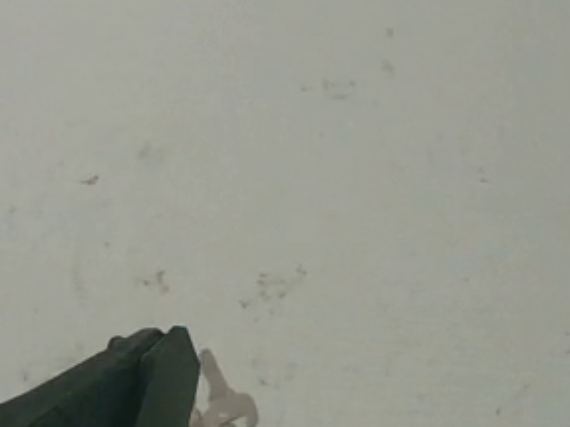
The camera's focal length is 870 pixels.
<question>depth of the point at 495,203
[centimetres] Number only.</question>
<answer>45.1</answer>
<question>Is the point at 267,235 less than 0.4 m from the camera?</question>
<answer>no</answer>
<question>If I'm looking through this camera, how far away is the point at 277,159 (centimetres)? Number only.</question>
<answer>51.5</answer>
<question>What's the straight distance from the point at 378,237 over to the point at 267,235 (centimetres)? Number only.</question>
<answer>6.3</answer>
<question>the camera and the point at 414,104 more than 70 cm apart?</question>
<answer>no</answer>
